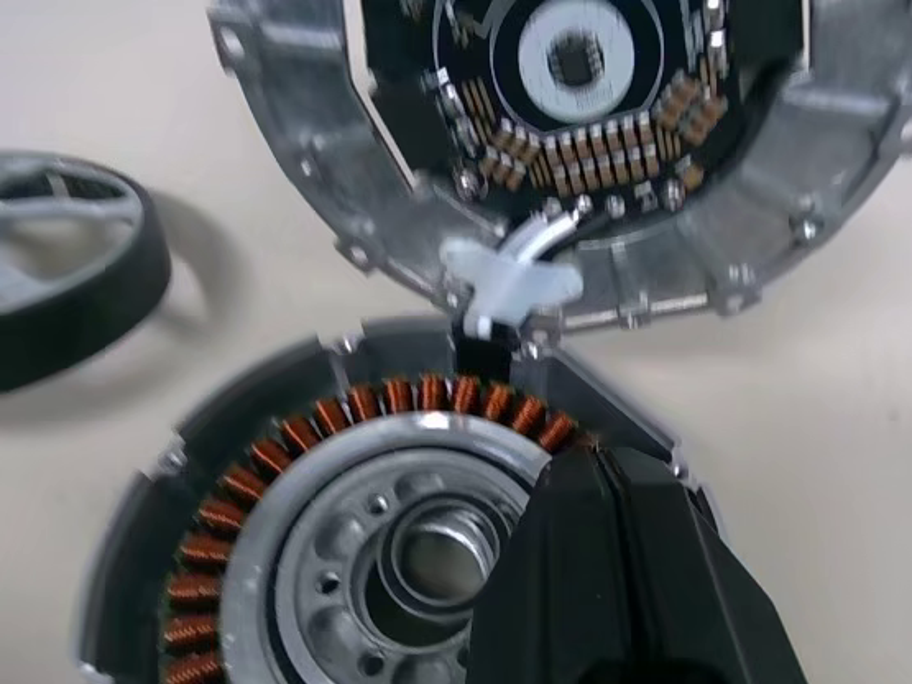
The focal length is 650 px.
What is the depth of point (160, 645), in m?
0.09
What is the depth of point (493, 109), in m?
0.09
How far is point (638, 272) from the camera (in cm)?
10.7
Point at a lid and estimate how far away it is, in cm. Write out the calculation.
Pixel: (663, 148)
Opposite edges: (283, 167), (889, 167)
Size in pixels = 889 - 283 = 606 px
True size ≈ 8.7 cm
Distance = focal length × true size / size in pixels = 650 × 8.7 / 606 = 9.3 cm
